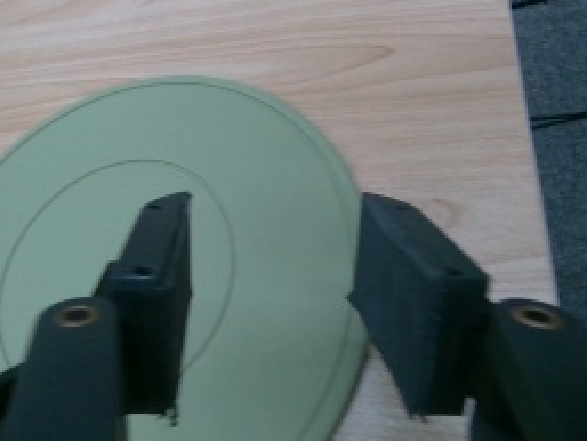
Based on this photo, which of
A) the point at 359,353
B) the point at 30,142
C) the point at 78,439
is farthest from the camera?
the point at 30,142

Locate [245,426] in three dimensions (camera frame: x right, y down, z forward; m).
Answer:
(-0.013, 0.053, 0.129)

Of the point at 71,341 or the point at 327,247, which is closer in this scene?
the point at 71,341

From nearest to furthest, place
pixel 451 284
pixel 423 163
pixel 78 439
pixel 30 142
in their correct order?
pixel 78 439, pixel 451 284, pixel 423 163, pixel 30 142

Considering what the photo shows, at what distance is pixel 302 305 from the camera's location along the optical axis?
0.456 feet

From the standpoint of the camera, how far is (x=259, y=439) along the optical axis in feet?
0.416

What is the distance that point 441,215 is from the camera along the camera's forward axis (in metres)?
0.149

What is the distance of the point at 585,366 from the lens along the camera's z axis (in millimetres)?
66

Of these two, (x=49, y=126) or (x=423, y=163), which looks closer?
(x=423, y=163)

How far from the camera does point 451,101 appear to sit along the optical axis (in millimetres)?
165

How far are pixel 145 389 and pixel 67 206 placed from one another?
11.2cm

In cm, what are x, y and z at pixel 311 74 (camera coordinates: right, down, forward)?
(0.6, -5.3, 18.0)

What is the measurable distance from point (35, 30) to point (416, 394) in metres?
0.236

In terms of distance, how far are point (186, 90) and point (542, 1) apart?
1.017m

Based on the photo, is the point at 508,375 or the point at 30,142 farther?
the point at 30,142

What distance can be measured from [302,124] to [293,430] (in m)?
0.093

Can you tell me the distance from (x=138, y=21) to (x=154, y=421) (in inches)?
6.58

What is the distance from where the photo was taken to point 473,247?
144 millimetres

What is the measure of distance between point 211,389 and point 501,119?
0.385 feet

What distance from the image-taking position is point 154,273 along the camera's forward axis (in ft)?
0.241

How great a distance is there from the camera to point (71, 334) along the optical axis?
63mm

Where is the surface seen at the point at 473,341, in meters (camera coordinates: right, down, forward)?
(0.027, 0.018, 0.079)

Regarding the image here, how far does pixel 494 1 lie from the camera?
0.588ft
